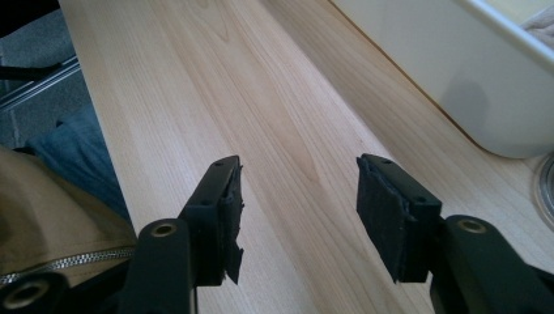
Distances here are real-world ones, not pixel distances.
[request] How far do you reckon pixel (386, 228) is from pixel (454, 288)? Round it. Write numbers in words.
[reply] Two centimetres.
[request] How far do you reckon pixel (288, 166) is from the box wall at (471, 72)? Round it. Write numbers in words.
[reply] Eleven centimetres.
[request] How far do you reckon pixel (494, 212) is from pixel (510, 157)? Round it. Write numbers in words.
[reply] Three centimetres.
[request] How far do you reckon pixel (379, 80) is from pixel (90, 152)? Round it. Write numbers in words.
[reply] Thirty centimetres.
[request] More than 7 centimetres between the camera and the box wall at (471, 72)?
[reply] Yes.
